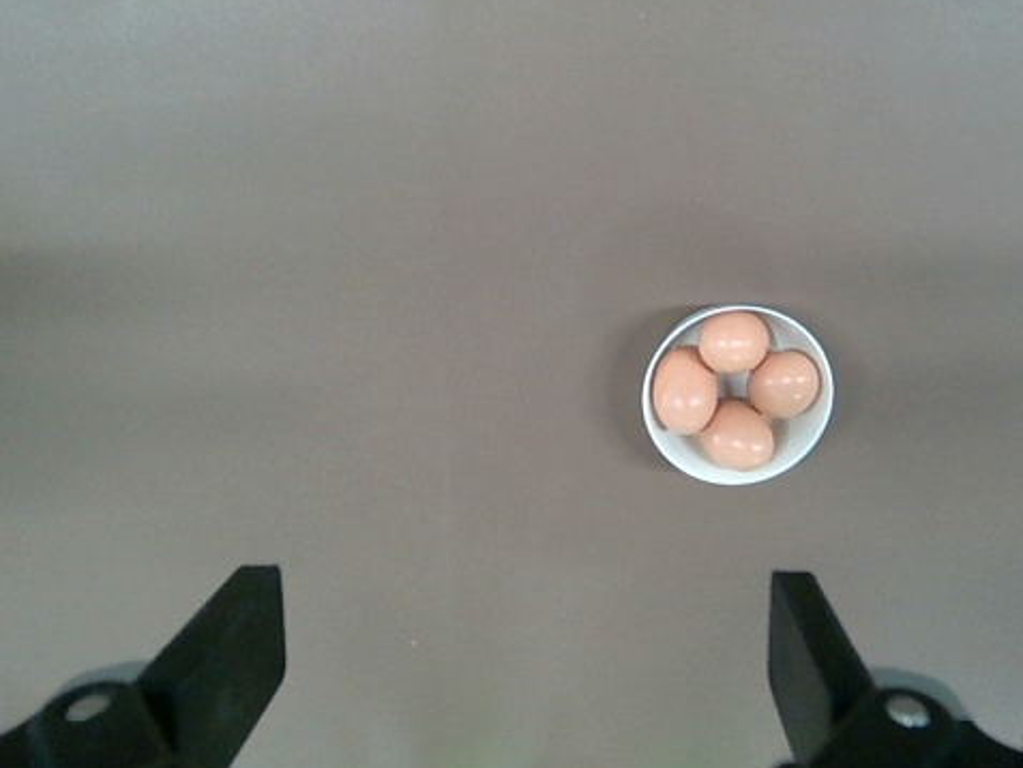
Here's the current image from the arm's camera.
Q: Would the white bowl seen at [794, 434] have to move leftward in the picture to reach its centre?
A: yes
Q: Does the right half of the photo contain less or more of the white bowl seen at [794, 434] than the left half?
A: more
